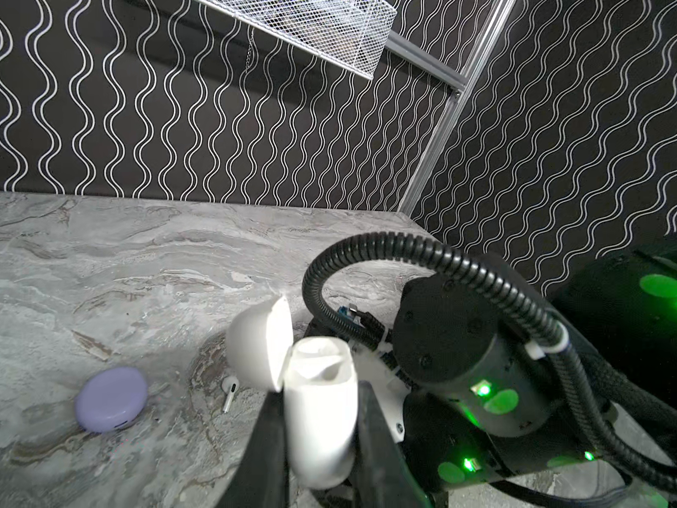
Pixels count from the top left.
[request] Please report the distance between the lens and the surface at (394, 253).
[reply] about 3.9 inches
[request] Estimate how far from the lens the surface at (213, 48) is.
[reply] about 18.4 inches
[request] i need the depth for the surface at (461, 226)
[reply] about 34.9 inches
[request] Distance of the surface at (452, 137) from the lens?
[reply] about 35.5 inches
